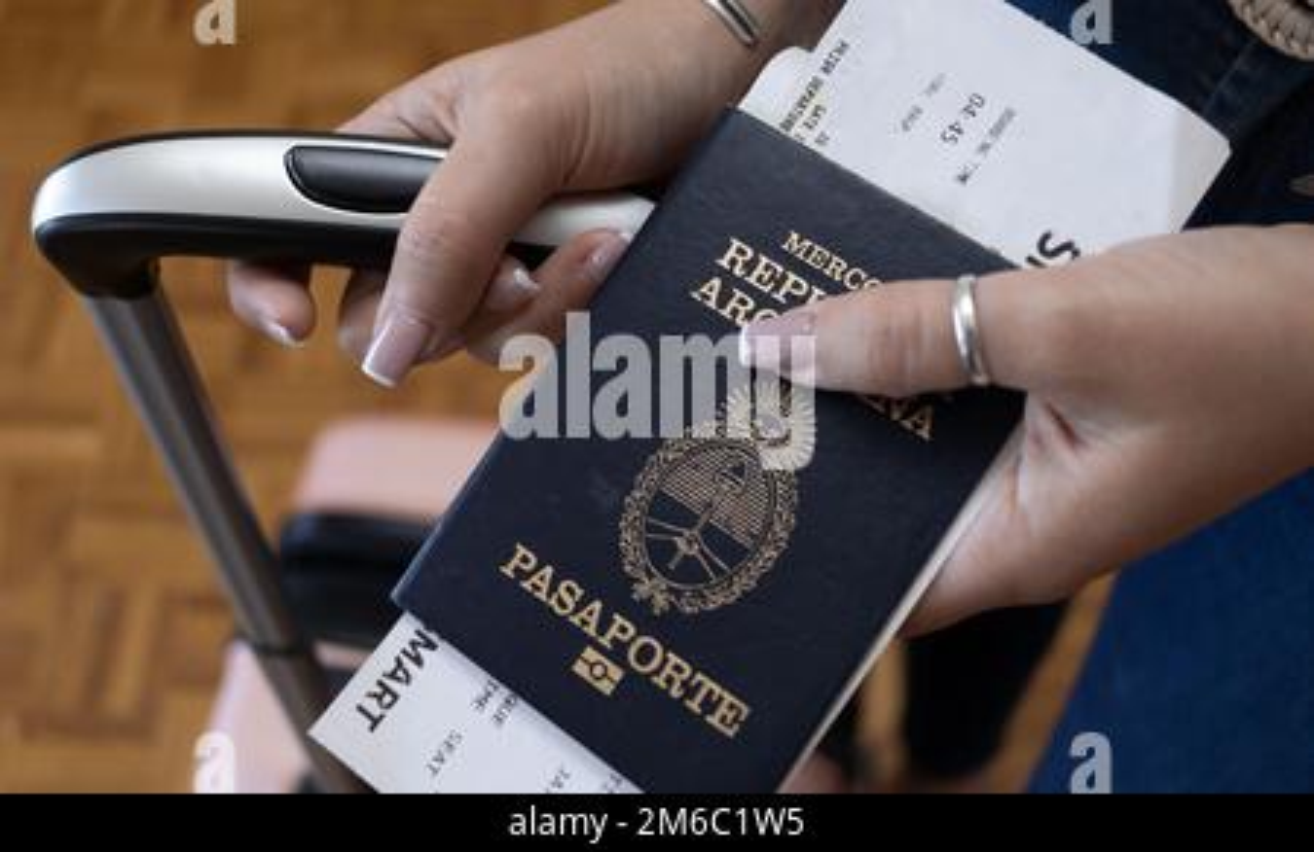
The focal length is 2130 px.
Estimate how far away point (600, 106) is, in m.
0.473
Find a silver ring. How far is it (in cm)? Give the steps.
Location: (970, 334)
Endpoints: (962, 278), (979, 386)
Size in pixels = √((979 - 962)² + (386 - 278)²) = 109 px
Actual size ≈ 2.1 cm
Depth = focal length · actual size / size in pixels = 2130 · 2.1 / 109 = 41.0 cm
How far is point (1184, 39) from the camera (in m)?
0.433
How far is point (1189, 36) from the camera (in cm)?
43.3
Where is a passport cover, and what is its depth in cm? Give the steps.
Location: (760, 538)
Endpoints: (591, 748), (871, 188)
Size in pixels = √((871 - 591)² + (748 - 188)²) = 626 px
Actual size ≈ 12.1 cm
Depth = focal length · actual size / size in pixels = 2130 · 12.1 / 626 = 41.2 cm
